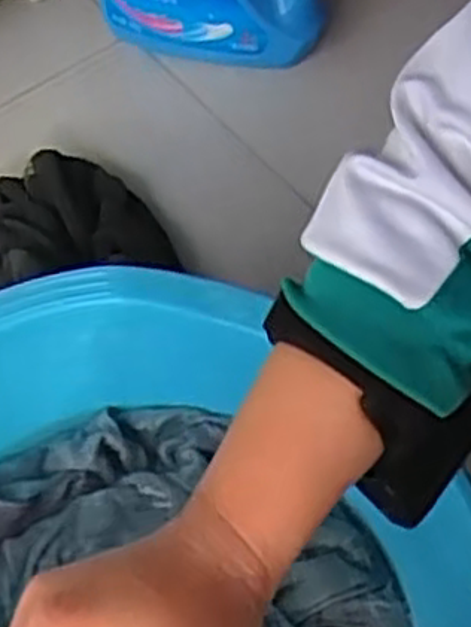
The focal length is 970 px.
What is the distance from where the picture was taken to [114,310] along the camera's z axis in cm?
55.0

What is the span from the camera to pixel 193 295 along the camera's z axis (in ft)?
1.808

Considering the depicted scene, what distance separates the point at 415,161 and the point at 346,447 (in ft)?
0.368

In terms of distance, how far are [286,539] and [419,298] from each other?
0.337ft

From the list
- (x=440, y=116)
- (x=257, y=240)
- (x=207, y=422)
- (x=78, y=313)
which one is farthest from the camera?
(x=257, y=240)

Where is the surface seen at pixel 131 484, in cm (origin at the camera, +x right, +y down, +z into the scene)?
(-6.2, 10.2, 59.8)

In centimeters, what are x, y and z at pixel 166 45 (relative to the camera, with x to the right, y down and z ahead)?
(-6.1, -23.6, 83.7)

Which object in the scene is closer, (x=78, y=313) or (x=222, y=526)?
(x=222, y=526)

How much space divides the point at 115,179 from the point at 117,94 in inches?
3.87

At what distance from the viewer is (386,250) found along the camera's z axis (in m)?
0.368

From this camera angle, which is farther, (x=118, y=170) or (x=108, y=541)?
(x=118, y=170)

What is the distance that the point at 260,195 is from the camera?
805 millimetres

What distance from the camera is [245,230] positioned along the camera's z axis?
0.791 m

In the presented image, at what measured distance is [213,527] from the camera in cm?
37.5

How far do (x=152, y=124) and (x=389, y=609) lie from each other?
0.451 m

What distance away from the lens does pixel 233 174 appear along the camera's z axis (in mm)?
816

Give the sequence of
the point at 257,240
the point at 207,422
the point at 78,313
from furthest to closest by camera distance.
the point at 257,240 → the point at 207,422 → the point at 78,313

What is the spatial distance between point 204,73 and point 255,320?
36.4cm

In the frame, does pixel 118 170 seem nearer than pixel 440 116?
No

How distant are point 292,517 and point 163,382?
23.8 cm

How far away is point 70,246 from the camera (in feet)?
2.377

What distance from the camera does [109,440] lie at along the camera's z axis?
1.966 ft

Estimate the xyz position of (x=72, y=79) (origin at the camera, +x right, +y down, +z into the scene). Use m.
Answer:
(-0.145, -0.207, 0.845)
